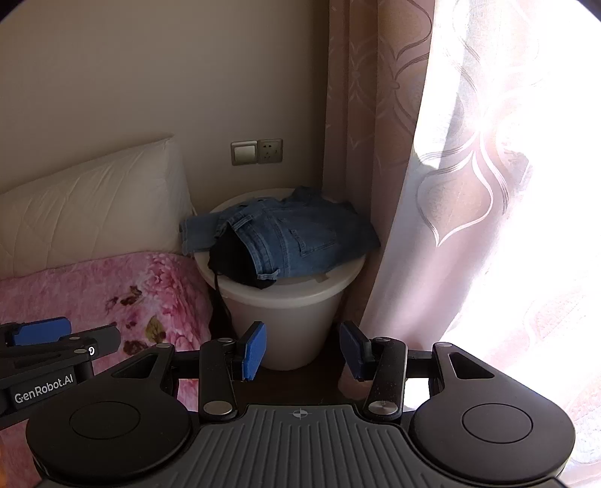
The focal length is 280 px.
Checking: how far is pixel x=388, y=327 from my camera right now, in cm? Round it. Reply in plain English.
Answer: Pixel x=388, y=327 is at a depth of 57 centimeters.
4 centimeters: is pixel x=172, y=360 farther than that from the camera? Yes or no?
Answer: Yes
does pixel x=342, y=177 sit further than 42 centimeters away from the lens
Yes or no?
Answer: Yes
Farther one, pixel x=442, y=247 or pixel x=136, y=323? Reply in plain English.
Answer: Of the two, pixel x=442, y=247 and pixel x=136, y=323, the farther is pixel x=136, y=323.
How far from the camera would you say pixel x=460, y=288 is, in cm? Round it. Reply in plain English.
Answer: From where the picture was taken, pixel x=460, y=288 is about 43 centimeters away.
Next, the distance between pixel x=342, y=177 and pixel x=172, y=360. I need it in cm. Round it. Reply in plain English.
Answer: A straight line from pixel x=342, y=177 to pixel x=172, y=360 would be 80 centimeters long.
